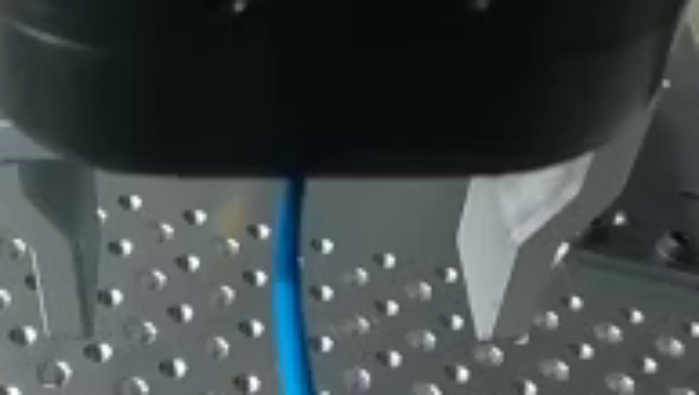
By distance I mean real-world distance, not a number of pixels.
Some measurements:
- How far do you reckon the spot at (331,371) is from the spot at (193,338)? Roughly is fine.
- 0.04 m.
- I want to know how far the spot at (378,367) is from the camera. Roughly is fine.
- 0.30 m.
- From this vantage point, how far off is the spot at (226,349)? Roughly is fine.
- 0.29 m.
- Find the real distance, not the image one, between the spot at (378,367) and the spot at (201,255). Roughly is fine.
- 0.06 m.
